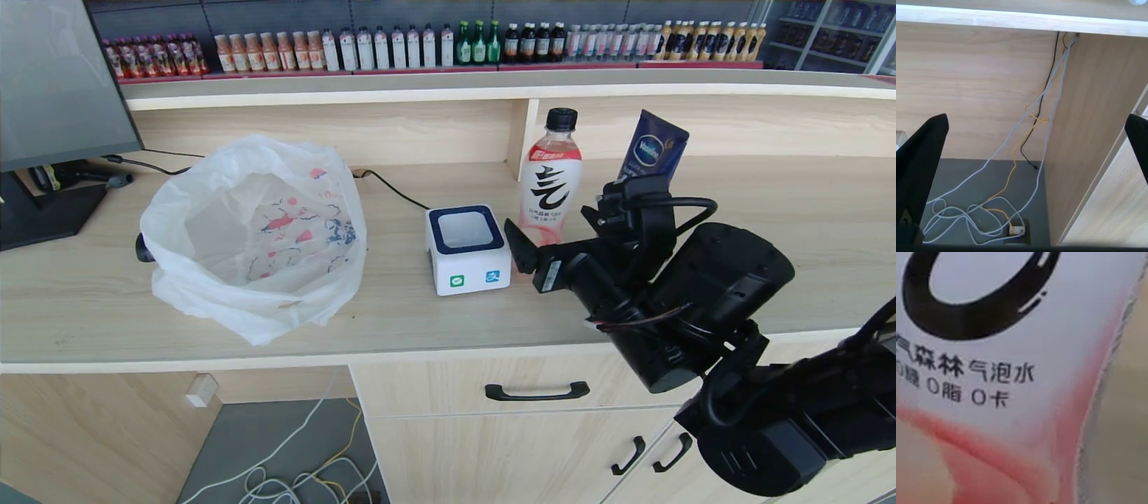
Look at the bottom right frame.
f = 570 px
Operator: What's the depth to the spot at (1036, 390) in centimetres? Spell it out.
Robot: twelve centimetres
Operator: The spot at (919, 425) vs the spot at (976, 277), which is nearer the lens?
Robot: the spot at (976, 277)
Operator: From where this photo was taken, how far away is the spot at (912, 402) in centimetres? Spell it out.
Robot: thirteen centimetres
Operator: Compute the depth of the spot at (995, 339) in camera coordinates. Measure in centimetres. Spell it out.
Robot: eleven centimetres
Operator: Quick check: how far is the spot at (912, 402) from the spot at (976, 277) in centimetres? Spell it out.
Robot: four centimetres
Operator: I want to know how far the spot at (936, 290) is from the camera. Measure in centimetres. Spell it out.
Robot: ten centimetres
